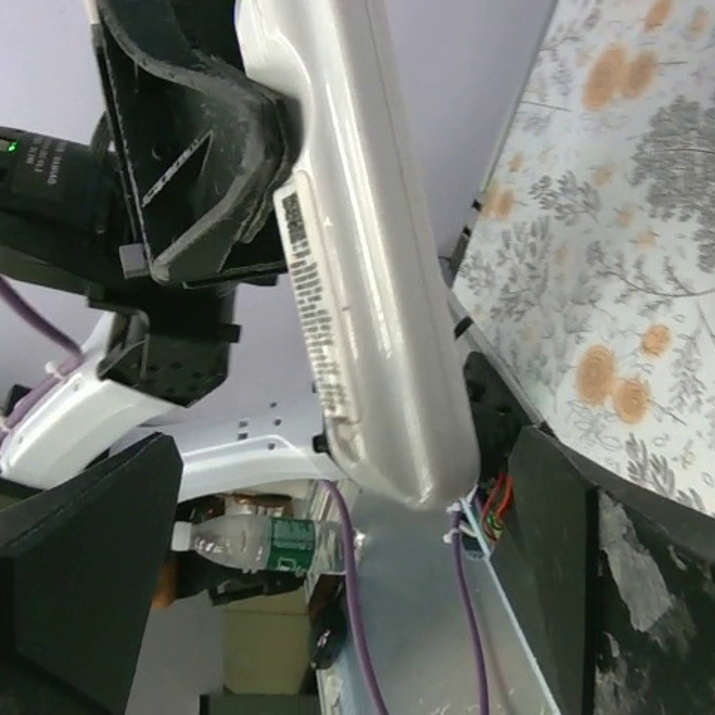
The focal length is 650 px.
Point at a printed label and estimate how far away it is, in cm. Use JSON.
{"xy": [292, 550], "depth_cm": 77.4}
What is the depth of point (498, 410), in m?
0.509
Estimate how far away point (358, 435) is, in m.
0.141
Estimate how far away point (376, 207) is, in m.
0.127
